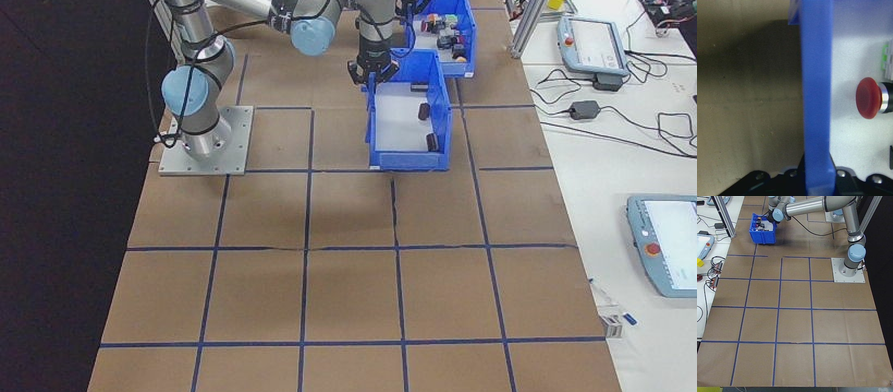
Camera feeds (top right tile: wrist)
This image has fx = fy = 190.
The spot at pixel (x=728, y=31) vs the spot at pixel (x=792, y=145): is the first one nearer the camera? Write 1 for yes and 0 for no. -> 1
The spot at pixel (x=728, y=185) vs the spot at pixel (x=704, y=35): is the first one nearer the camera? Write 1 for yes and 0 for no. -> 0
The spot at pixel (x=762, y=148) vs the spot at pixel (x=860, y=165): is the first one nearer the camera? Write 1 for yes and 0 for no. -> 0
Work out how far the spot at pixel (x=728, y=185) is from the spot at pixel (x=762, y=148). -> 3.4 in.
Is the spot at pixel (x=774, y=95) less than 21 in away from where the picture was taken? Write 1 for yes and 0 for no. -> 1
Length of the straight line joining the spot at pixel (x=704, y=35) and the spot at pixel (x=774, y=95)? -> 4.4 in.
